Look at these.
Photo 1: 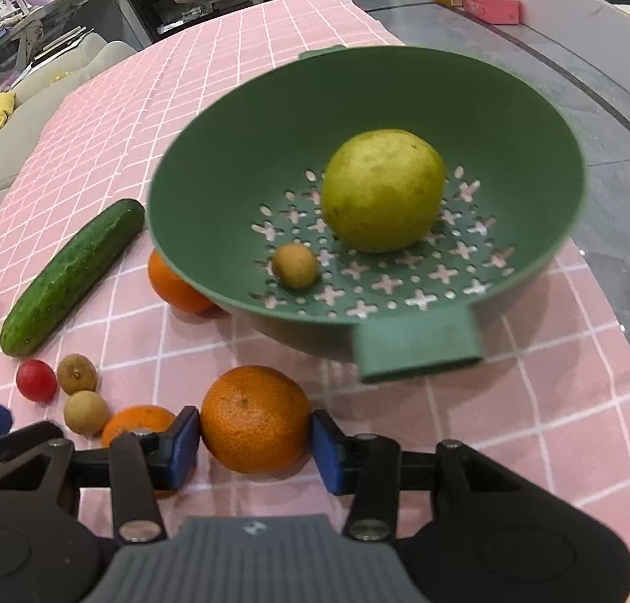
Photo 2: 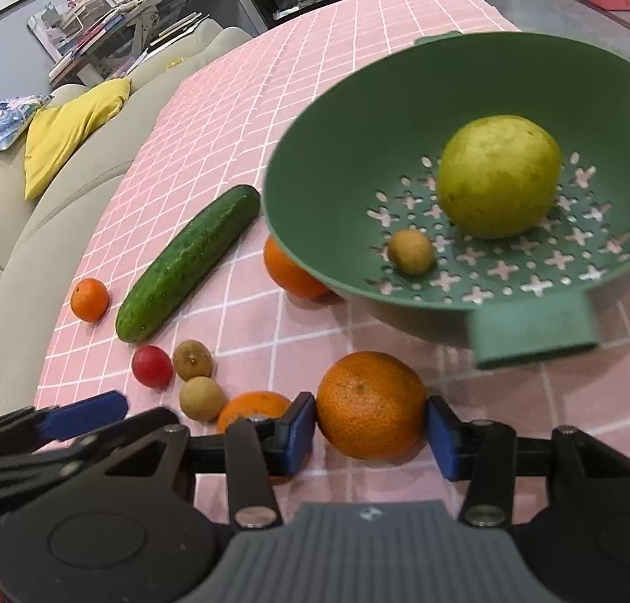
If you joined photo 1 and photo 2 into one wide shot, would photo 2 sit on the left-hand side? yes
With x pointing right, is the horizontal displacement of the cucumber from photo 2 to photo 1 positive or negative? negative
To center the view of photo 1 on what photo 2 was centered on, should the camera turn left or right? left
